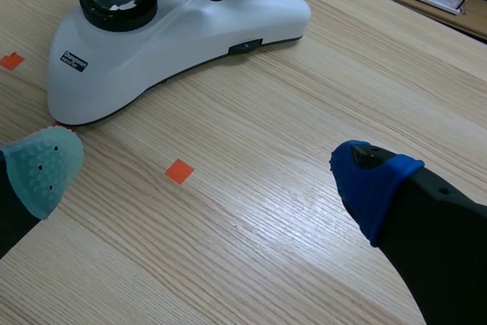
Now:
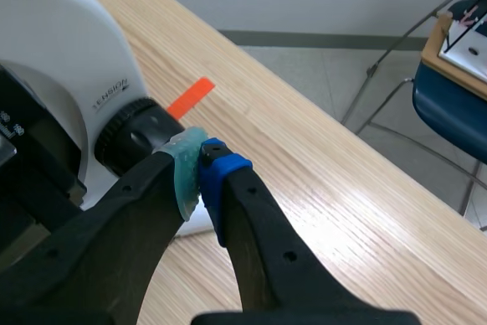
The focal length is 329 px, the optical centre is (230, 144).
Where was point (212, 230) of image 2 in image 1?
[282, 48]
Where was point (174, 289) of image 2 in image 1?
[264, 84]
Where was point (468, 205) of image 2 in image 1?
hidden
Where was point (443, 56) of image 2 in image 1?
out of view
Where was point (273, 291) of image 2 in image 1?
on the gripper
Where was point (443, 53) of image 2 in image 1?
out of view
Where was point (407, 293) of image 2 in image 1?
[442, 81]
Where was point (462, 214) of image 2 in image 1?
hidden
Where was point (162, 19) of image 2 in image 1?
out of view
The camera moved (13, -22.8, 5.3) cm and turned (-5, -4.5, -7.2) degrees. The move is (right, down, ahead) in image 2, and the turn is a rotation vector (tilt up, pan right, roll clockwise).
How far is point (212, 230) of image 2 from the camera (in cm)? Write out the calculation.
Same point in image 1: (282, 48)
Lens distortion: small
Without the rotation = (282, 48) rotated by (5, 4.5, 7.2) degrees = (325, 23)
Disparity in y = 23 - 230 = -207 px
Pixels from centre = 23 - 144 = -121 px
Depth = (focal length * move down - pixels from centre * move ahead) / disparity = (329 * (-22.8) - (-121) * 5.3) / (-207) = (-7501.2 - (-641.3)) / (-207) = -6859.9 / (-207) = 33.1 cm
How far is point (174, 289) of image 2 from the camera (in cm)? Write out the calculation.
Same point in image 1: (264, 84)
Lens distortion: small
Without the rotation = (264, 84) rotated by (5, 4.5, 7.2) degrees = (301, 59)
Disparity in y = 59 - 289 = -230 px
Pixels from centre = 59 - 144 = -85 px
Depth = (focal length * move down - pixels from centre * move ahead) / disparity = (329 * (-22.8) - (-85) * 5.3) / (-230) = (-7501.2 - (-450.5)) / (-230) = -7050.7 / (-230) = 30.7 cm
